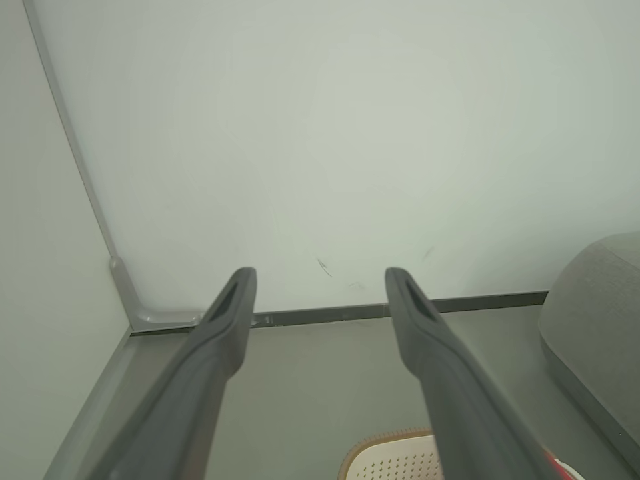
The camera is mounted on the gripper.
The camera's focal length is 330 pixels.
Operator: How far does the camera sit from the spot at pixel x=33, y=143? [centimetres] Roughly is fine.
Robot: 57cm
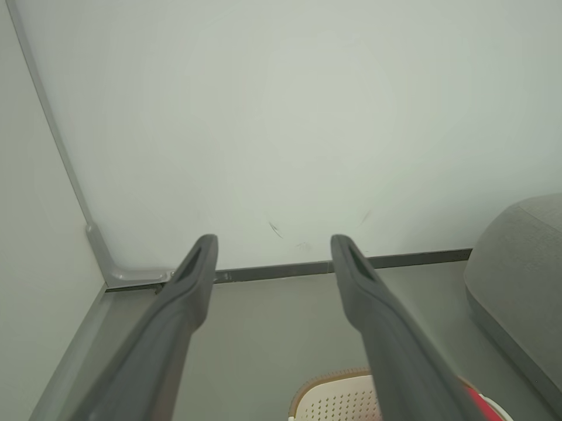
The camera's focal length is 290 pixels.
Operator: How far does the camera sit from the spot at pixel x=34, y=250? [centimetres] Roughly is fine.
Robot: 55cm
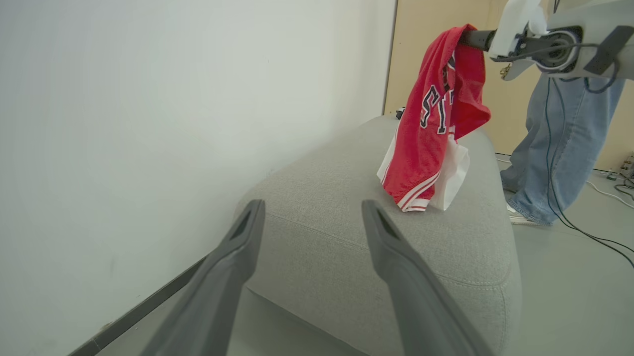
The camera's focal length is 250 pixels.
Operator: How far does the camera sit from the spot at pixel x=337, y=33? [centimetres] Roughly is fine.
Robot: 119cm
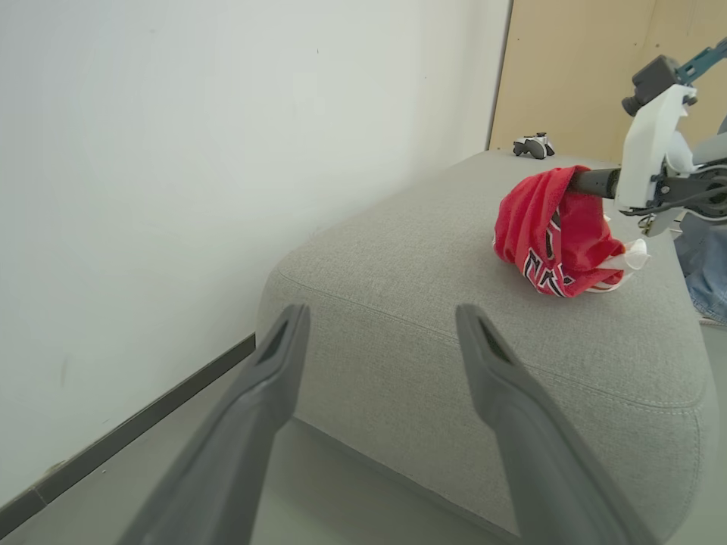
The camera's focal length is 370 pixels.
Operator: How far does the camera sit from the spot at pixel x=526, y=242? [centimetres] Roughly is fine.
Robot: 38cm
